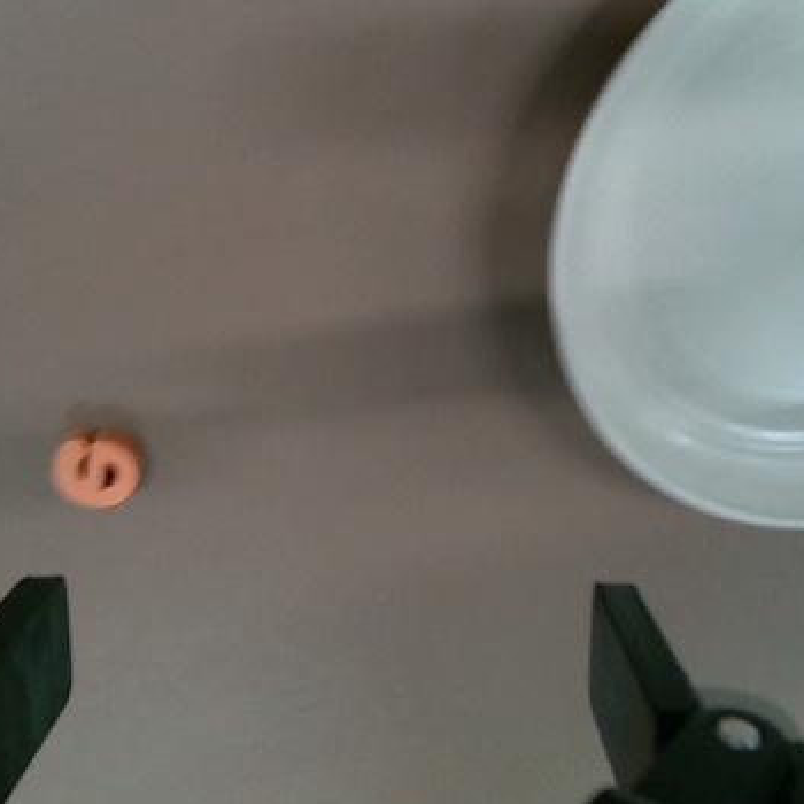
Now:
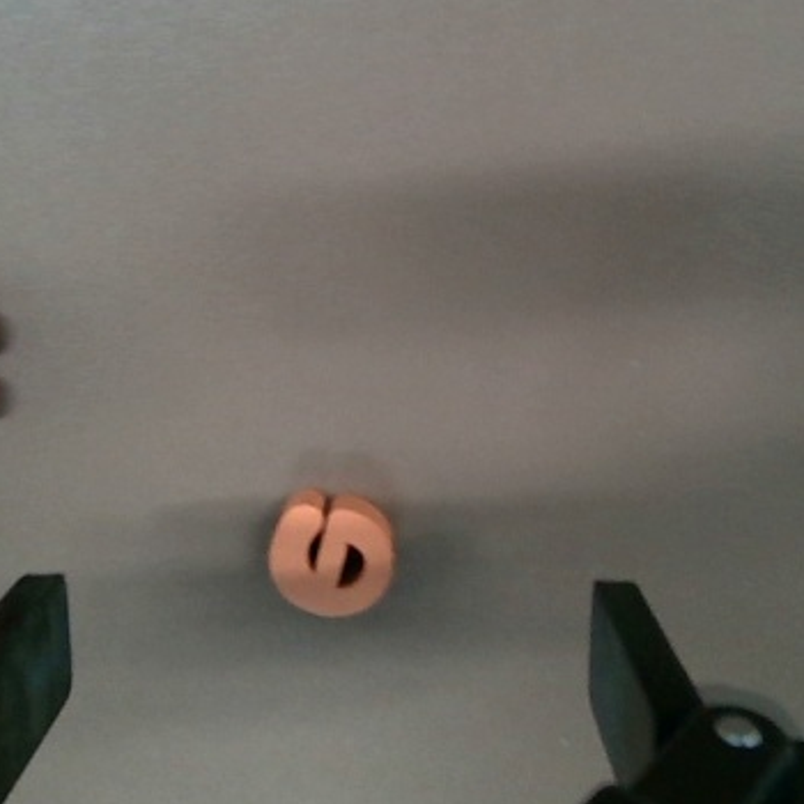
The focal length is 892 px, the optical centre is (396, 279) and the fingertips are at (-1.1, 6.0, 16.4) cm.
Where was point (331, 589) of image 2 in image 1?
[96, 490]
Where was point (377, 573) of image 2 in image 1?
[130, 477]
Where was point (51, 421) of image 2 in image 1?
out of view
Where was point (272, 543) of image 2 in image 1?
[51, 464]
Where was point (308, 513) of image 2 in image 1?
[78, 444]
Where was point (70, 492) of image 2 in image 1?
out of view
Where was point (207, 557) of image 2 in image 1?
[5, 473]
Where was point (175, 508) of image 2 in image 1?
out of view
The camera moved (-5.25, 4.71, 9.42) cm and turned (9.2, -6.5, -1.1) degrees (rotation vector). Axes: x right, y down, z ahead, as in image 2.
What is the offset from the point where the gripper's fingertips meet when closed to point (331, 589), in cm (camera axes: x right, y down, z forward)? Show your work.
Same point in image 1: (96, 490)
Lens distortion: small
Without the rotation = (96, 490) rotated by (-9.2, 6.5, 1.1) degrees = (187, 634)
Parallax in x = 187 - 331 = -144 px
Pixels from centre = 187 - 396 = -209 px
Depth = (focal length * move right - pixels from centre * move ahead) / parallax = (892 * (-5.25) - (-209) * 9.42) / (-144) = (-4683 - (-1968.78)) / (-144) = -2714.22 / (-144) = 18.8 cm
Right of the camera = (x - centre x) * depth / focal length = (331 - 396) * 18.8 / 892 = -1.4 cm
Down from the camera = (y - centre y) * depth / focal length = (589 - 279) * 18.8 / 892 = 6.5 cm
Offset = (right, down, depth) - fingertips = (-1.4, 6.5, 18.8) - (-1.1, 6.0, 16.4) = (-0.3, 0.5, 2.4) cm
If I closed now, would that point be between the fingertips? no
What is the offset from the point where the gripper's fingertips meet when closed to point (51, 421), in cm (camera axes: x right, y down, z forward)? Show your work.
Same point in image 1: out of view, so can't triangulate
Depth by eye ~ 18.5 cm
Right of the camera = (x - centre x) * depth / focal length = (51 - 396) * 18.5 / 892 = -7.2 cm
Down from the camera = (y - centre y) * depth / focal length = (421 - 279) * 18.5 / 892 = 2.9 cm
Offset = (right, down, depth) - fingertips = (-7.2, 2.9, 18.5) - (-1.1, 6.0, 16.4) = (-6.1, -3.1, 2.1) cm
If I closed now, would that point be between the fingertips? no
